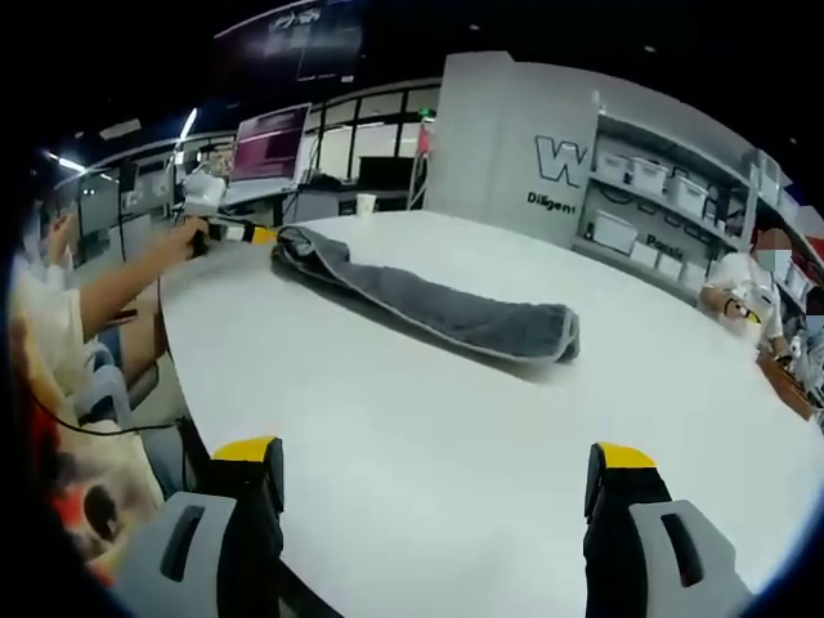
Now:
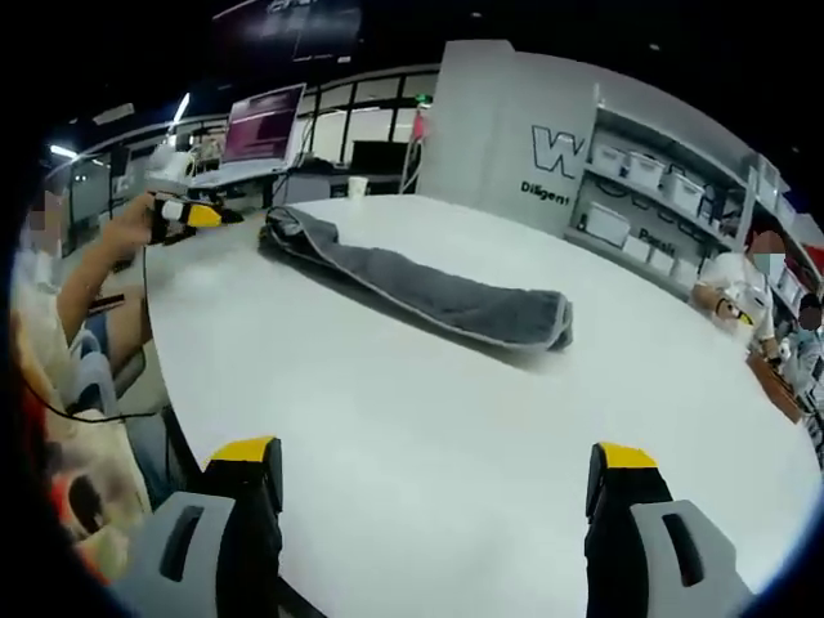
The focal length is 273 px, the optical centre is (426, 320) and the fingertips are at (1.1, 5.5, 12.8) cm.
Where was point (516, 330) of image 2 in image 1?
[524, 344]
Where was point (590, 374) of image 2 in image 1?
[597, 383]
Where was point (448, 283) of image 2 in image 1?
[458, 300]
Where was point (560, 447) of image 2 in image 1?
[566, 455]
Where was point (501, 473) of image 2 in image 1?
[507, 480]
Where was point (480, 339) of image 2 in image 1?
[489, 353]
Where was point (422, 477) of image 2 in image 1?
[431, 484]
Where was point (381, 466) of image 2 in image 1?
[390, 475]
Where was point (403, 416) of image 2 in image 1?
[414, 427]
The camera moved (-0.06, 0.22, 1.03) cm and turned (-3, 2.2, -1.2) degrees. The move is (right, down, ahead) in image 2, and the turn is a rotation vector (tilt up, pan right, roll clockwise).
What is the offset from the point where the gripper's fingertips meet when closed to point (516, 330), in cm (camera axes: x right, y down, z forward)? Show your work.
Match in image 1: (524, 344)
Lens distortion: small
Corrected for the turn = (524, 344) rotated by (3, -2.2, 1.2) degrees = (512, 331)
Parallax in x = 512 - 516 = -4 px, too small to triangulate
Depth by eye ≈ 26.9 cm
Right of the camera ≈ 9.2 cm
Down from the camera ≈ 1.0 cm
Offset = (right, down, depth) - fingertips = (9.2, 1.0, 26.9) - (1.1, 5.5, 12.8) = (8.1, -4.5, 14.1) cm
If I closed now, would that point be between the fingertips? no
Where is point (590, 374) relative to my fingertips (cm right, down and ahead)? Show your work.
Match in image 1: (597, 383)
Lens distortion: too large to triangulate
Depth by eye ≈ 26.1 cm
Right of the camera ≈ 18.2 cm
Down from the camera ≈ 6.0 cm
Offset = (right, down, depth) - fingertips = (18.2, 6.0, 26.1) - (1.1, 5.5, 12.8) = (17.1, 0.5, 13.3) cm
If I closed now, would that point be between the fingertips? no
